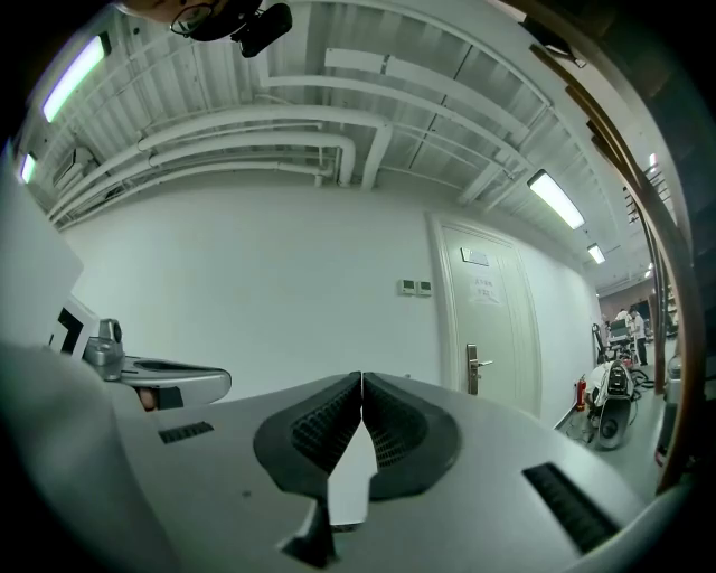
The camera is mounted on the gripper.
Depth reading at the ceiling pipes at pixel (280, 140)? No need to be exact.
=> 75cm
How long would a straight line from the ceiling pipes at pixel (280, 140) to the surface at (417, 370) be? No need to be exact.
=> 153cm
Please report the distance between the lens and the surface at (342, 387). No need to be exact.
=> 9cm
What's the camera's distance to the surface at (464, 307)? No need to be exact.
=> 103cm
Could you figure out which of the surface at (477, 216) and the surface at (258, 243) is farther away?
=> the surface at (477, 216)
